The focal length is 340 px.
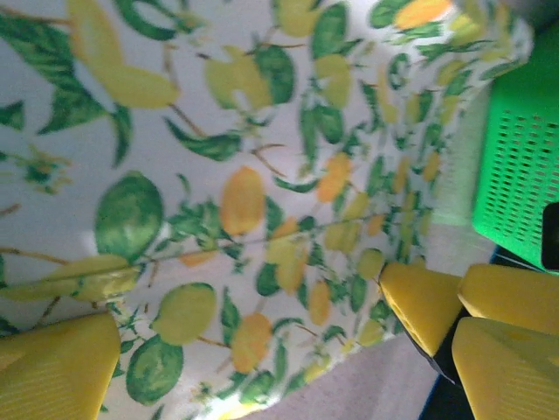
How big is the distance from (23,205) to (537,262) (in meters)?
0.405

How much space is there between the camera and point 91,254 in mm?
87

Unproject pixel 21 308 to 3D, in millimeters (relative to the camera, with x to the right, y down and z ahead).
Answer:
(-61, 23, 79)

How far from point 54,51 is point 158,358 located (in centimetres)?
8.9

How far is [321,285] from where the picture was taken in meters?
0.176

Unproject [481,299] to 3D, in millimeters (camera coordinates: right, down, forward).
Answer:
(71, 31, 117)

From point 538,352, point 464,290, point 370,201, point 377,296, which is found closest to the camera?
point 538,352

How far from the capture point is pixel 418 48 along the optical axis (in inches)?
6.79

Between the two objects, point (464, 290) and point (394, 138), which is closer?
point (464, 290)

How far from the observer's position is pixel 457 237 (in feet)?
1.255

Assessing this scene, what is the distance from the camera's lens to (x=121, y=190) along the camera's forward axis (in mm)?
89

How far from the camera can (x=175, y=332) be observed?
111 mm

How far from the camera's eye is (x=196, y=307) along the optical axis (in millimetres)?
115

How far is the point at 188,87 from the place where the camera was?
97 mm

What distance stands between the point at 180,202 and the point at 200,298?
0.035 m

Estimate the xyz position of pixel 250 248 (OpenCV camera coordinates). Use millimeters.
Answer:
(-11, 15, 128)

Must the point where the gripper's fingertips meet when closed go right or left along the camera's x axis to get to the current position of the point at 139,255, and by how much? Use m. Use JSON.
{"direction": "left", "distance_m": 0.041}

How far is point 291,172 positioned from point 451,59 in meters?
0.135

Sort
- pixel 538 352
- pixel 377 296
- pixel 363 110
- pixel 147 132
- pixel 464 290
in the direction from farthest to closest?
1. pixel 377 296
2. pixel 363 110
3. pixel 464 290
4. pixel 147 132
5. pixel 538 352

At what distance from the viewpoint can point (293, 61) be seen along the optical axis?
12.2 cm

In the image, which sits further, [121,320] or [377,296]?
[377,296]

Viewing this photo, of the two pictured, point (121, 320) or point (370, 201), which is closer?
point (121, 320)

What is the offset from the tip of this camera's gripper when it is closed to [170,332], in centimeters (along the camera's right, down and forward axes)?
(-3.6, 0.5, 1.7)

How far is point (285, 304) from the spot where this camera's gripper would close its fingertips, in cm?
6.0

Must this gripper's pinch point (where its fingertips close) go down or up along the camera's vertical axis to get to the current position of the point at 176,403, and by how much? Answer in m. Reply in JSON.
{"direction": "down", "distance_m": 0.032}

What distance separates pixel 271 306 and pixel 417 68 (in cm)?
14.8

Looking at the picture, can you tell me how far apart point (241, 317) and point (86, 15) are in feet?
0.347
